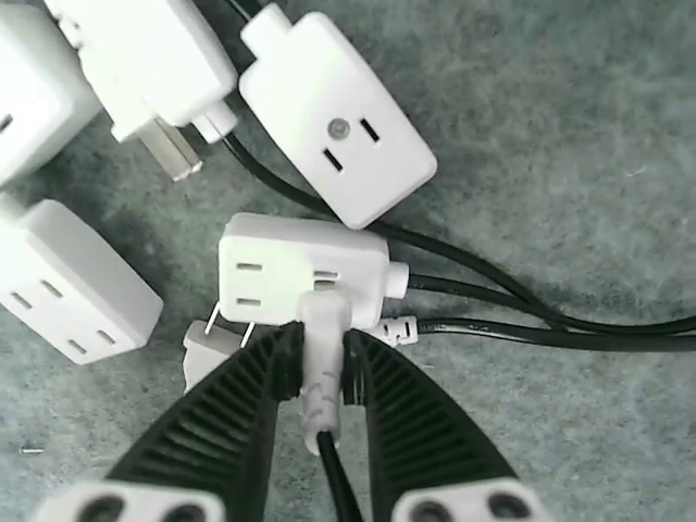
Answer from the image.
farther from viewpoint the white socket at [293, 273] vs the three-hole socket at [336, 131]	white socket
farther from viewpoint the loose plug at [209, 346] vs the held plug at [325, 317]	loose plug
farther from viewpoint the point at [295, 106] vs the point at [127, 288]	point at [127, 288]
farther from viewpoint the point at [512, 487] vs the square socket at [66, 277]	square socket at [66, 277]
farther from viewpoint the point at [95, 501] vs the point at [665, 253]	point at [665, 253]
